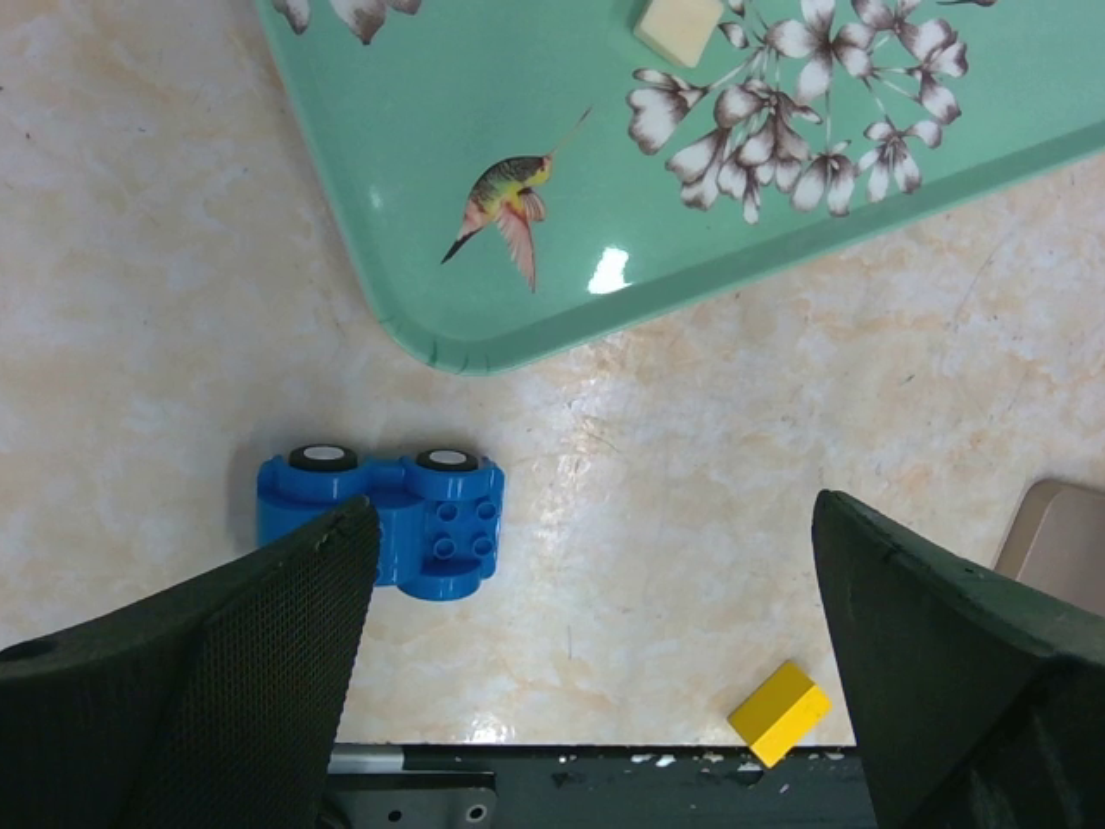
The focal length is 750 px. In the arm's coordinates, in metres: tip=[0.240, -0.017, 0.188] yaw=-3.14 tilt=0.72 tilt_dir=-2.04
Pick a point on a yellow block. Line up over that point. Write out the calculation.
Yellow block: at (784, 707)
Spot straight below the gripper: (446, 375)
Error right in the picture ≈ 0.179 m
Error up in the picture ≈ -0.198 m
Picture right, in the arm's axes = (cos(yaw), sin(yaw)) = (cos(-3.14), sin(-3.14)) = (-1.000, -0.002)
Picture up, in the arm's axes = (-sin(yaw), cos(yaw)) = (0.002, -1.000)
Move = error right * picture right + error up * picture up = 0.179 * (-1.000, -0.002) + (-0.198) * (0.002, -1.000) = (-0.179, 0.198) m
New position = tip + move = (0.240, -0.017) + (-0.179, 0.198) = (0.061, 0.181) m
Distance to move = sqrt((-0.179)^2 + 0.198^2) = 0.267 m
Lined up before moving (within 0.02 m)? 0.267 >= 0.02, so no
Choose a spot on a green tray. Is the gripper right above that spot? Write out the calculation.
Green tray: at (463, 90)
Spot straight below the gripper: (446, 375)
Error right in the picture ≈ 0.011 m
Error up in the picture ≈ 0.105 m
Picture right, in the arm's axes = (cos(yaw), sin(yaw)) = (cos(-3.14), sin(-3.14)) = (-1.000, -0.002)
Picture up, in the arm's axes = (-sin(yaw), cos(yaw)) = (0.002, -1.000)
Move = error right * picture right + error up * picture up = 0.011 * (-1.000, -0.002) + 0.105 * (0.002, -1.000) = (-0.011, -0.105) m
New position = tip + move = (0.240, -0.017) + (-0.011, -0.105) = (0.229, -0.122) m
Distance to move = sqrt((-0.011)^2 + (-0.105)^2) = 0.106 m
Lined up (within 0.02 m)? 0.106 >= 0.02, so no
